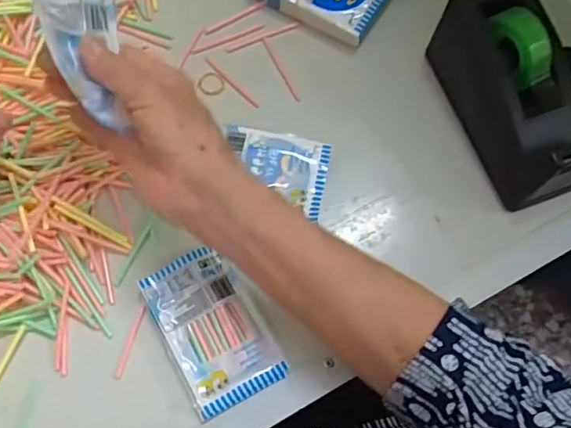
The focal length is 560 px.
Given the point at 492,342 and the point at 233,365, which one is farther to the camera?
the point at 233,365

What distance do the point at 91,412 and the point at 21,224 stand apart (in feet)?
0.472

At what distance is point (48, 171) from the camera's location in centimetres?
40.7

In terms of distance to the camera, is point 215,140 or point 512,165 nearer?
point 215,140

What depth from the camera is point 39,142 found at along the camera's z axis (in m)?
0.426

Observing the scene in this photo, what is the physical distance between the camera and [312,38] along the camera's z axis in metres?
0.477

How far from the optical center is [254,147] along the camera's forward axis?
0.423 meters

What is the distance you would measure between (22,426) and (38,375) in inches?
1.47

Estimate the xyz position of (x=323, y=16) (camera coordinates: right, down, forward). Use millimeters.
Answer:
(30, -158, 462)

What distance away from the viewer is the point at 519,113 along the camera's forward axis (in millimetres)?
400

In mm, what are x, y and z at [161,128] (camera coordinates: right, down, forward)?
(-68, -47, 306)

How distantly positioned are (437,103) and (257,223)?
22.3 cm

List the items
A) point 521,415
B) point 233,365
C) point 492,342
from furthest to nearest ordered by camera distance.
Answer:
point 233,365
point 492,342
point 521,415

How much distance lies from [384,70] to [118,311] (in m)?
0.285

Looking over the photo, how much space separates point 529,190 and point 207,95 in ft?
0.837

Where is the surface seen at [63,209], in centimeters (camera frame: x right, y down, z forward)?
(-16.5, -0.3, 40.6)

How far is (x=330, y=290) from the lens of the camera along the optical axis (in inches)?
12.22

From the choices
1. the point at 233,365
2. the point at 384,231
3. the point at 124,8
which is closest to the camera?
the point at 233,365

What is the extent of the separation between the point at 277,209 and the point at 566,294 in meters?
0.930

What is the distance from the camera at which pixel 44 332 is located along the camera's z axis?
38.8cm

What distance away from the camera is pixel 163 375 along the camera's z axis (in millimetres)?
383

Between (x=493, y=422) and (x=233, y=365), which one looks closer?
(x=493, y=422)

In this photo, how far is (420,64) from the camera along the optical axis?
46.5 cm
